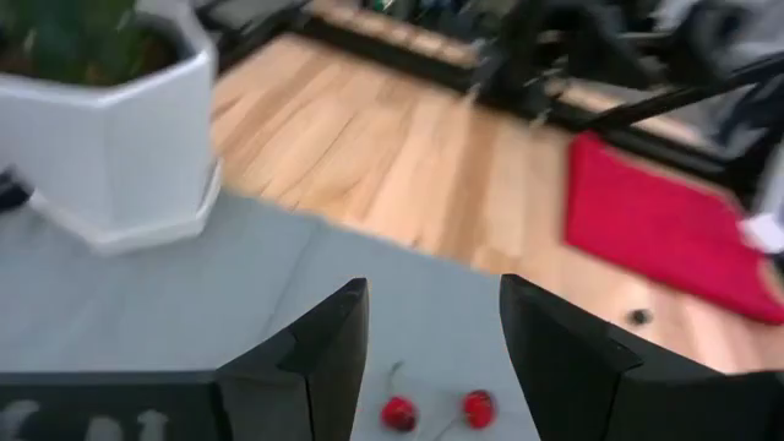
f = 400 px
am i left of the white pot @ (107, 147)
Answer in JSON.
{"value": false}
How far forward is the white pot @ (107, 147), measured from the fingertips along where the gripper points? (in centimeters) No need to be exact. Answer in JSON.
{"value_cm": 13}
